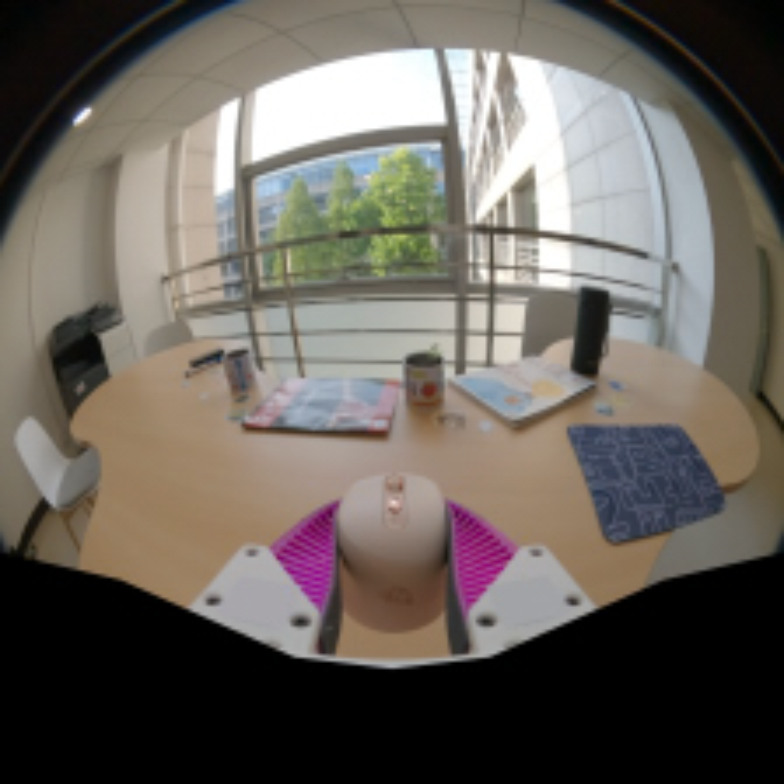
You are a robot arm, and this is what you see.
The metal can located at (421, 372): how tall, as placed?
0.086 m

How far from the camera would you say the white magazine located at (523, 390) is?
0.572 m

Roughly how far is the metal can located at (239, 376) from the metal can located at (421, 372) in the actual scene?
0.432 m

